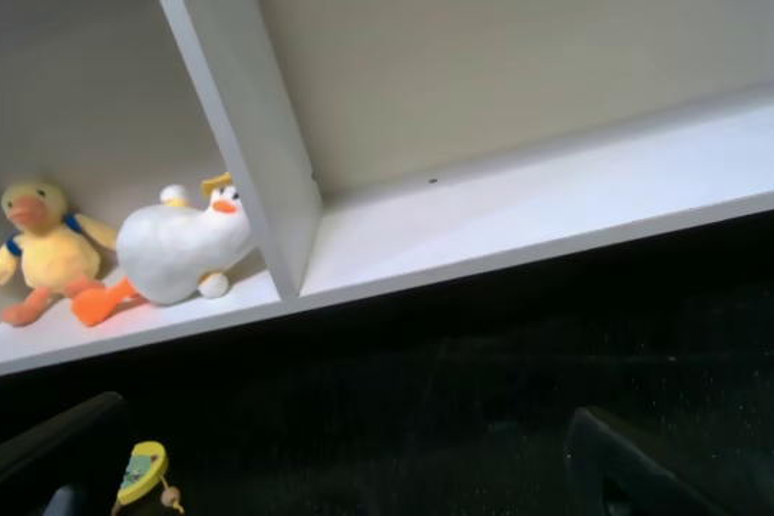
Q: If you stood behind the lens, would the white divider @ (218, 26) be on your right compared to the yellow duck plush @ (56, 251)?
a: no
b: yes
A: b
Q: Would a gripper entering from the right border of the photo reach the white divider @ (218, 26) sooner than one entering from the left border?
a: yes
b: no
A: b
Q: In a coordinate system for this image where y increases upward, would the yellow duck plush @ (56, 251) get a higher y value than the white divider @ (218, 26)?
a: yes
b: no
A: b
